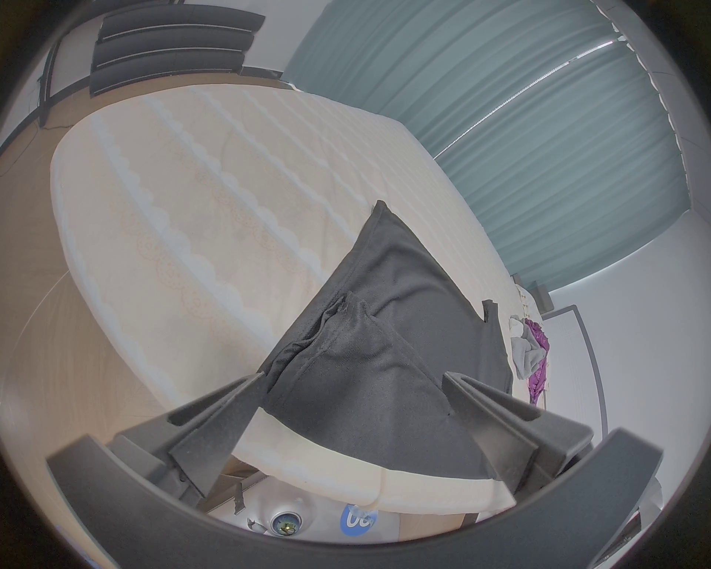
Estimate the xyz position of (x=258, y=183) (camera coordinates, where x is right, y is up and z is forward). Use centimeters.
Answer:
(-10.3, 10.8, 17.7)

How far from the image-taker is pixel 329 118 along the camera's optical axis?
35.8cm

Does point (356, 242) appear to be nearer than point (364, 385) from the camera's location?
No

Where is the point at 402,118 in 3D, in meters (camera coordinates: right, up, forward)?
(0.363, 1.262, 1.144)

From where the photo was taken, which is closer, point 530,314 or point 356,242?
point 356,242

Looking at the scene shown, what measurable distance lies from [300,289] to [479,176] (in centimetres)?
165.2

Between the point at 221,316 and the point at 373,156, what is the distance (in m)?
0.44

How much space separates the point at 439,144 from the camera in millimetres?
1164

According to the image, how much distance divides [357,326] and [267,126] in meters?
0.31

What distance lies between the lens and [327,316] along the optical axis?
164 mm

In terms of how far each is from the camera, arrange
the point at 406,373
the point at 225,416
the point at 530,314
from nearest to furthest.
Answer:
the point at 225,416 < the point at 406,373 < the point at 530,314

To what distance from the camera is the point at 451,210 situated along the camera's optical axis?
0.65 metres

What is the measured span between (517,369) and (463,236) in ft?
1.70

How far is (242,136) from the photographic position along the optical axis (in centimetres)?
18.6

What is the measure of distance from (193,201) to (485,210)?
1.78 m

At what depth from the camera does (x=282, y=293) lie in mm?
154

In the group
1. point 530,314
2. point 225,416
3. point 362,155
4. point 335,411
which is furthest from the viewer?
point 530,314

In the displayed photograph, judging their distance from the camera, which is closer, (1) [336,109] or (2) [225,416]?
(2) [225,416]

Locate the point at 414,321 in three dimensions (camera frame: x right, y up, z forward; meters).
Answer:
(0.078, -0.048, 0.241)

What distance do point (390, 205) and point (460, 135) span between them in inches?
54.38

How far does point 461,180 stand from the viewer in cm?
126.6

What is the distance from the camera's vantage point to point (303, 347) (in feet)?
0.45

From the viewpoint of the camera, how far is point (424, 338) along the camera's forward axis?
0.24 meters
